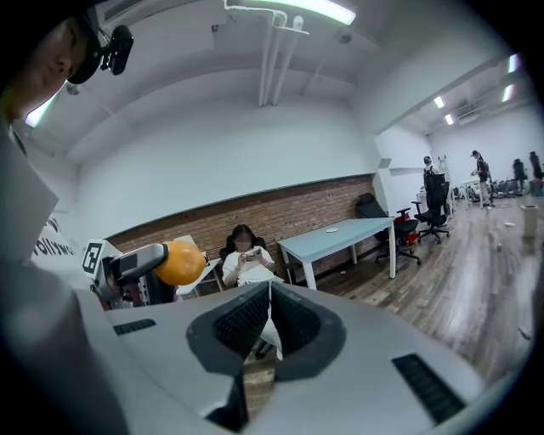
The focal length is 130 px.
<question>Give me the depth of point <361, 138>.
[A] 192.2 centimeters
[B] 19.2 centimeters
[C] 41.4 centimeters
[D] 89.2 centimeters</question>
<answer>A</answer>
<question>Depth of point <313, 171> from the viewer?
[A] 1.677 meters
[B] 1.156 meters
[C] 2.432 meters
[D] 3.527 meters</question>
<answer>A</answer>
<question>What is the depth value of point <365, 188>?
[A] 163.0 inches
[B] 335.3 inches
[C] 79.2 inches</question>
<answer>C</answer>
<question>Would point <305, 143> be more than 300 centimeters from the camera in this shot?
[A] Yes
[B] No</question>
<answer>B</answer>
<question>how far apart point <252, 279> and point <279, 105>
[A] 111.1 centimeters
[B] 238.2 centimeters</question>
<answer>B</answer>
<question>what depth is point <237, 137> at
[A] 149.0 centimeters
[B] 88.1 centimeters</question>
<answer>A</answer>
